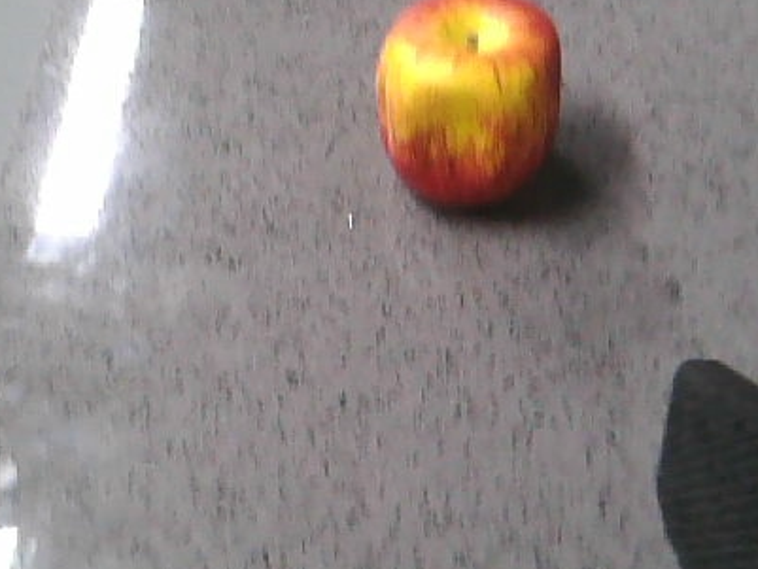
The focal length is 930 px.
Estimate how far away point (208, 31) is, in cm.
44.5
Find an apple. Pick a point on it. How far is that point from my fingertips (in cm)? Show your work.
Where the fingertips would meet: pixel (338, 423), depth ~ 12.0 cm
Apple: pixel (467, 63), depth ~ 31.2 cm
Ahead = object depth - fingertip depth = 31.2 - 12.0 = 19.2 cm
Right of the fingertips ~ 4.4 cm
Down from the fingertips ~ -7.3 cm
Total distance = sqrt(ahead**2 + right**2 + down**2) = sqrt(19.2**2 + 4.4**2 + (-7.3)**2) = 21.0 cm
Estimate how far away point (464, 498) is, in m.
0.283
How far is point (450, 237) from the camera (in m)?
0.349
